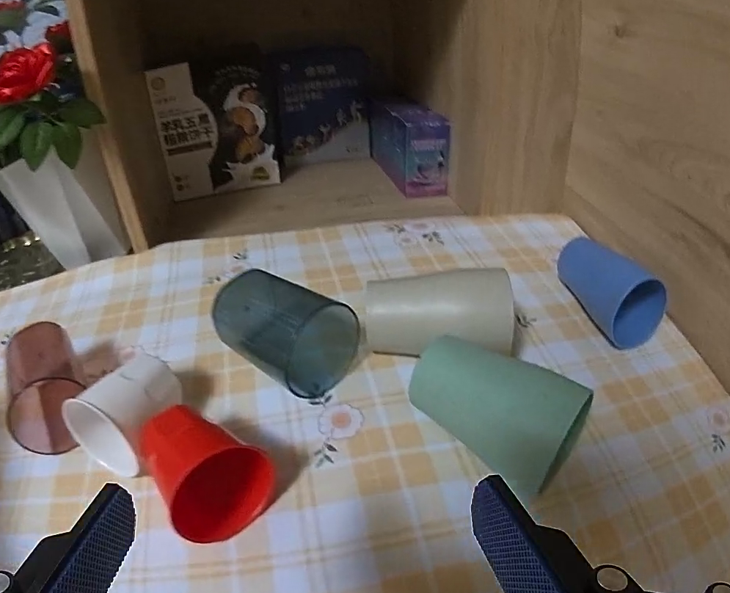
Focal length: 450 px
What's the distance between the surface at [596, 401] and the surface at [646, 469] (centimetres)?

About 6.9cm apart.

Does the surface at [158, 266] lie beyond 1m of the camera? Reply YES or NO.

NO

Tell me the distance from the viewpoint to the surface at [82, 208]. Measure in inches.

17.8in or so.

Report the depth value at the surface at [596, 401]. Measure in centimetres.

Close to 31.6cm.

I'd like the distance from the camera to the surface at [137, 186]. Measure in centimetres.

Close to 46.9cm.

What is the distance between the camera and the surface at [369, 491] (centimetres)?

Close to 25.4cm.

